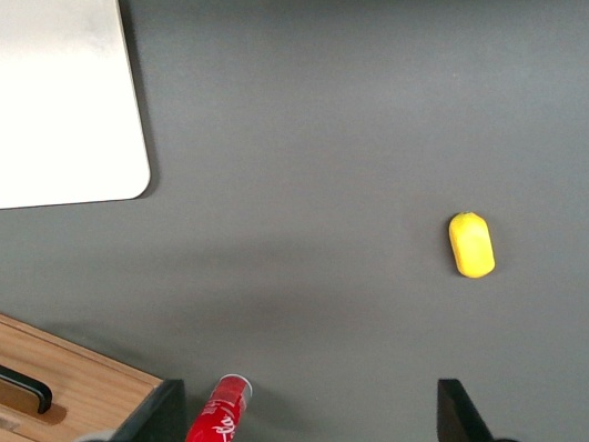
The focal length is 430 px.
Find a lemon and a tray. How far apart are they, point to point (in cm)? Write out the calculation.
Lemon: pixel (471, 244), depth ≈ 49.7 cm
Tray: pixel (128, 140), depth ≈ 53.6 cm
Offset in the image plane ≈ 44.0 cm
Depth offset = 53.6 - 49.7 = 3.9 cm
Distance = √(offset in the image plane² + depth offset²) = √(44.0² + 3.9²) = 44.2 cm
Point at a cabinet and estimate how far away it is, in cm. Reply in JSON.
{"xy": [73, 372], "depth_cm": 57.7}
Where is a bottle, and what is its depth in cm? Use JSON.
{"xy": [209, 437], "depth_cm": 50.7}
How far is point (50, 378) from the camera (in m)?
0.552
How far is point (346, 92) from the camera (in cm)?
50.5
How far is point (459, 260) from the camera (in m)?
0.513
